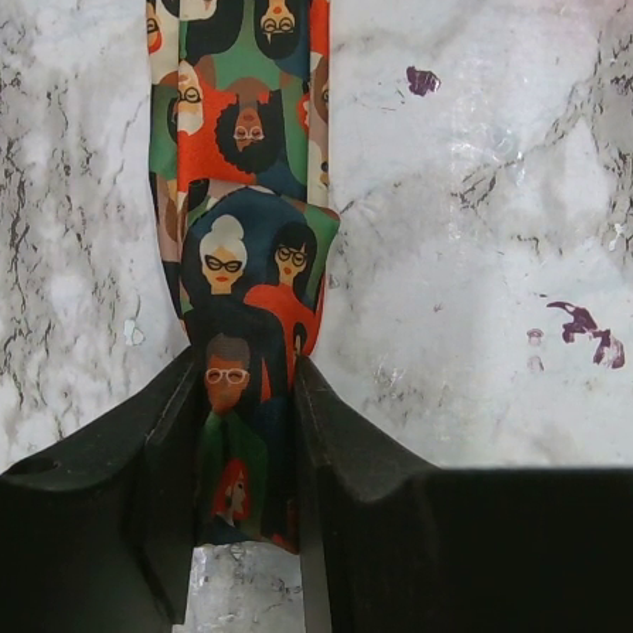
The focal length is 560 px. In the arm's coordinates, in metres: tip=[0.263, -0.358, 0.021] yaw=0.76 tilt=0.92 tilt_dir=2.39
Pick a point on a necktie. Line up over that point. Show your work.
Necktie: at (237, 20)
Where the gripper would land: (247, 369)
Offset right in the picture ≈ -0.001 m
Offset up in the picture ≈ 0.091 m
Picture right, in the arm's axes = (cos(yaw), sin(yaw)) = (cos(0.76), sin(0.76)) = (0.725, 0.689)
Picture up, in the arm's axes = (-sin(yaw), cos(yaw)) = (-0.689, 0.725)
Move = offset right * picture right + offset up * picture up = -0.001 * (0.725, 0.689) + 0.091 * (-0.689, 0.725) = (-0.063, 0.065) m
Target = tip + move = (0.263, -0.358) + (-0.063, 0.065) = (0.200, -0.293) m
Distance to move = sqrt((-0.063)^2 + 0.065^2) = 0.091 m
Lined up to begin with (within 0.02 m)? 0.091 >= 0.02, so no
